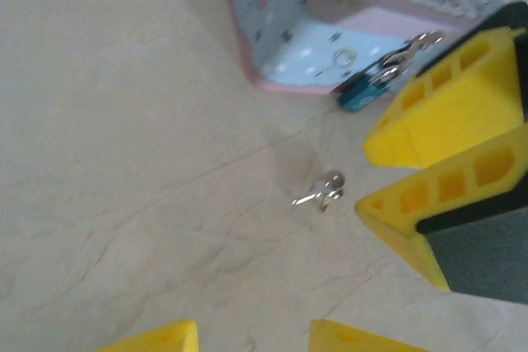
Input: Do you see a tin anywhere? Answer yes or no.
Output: yes
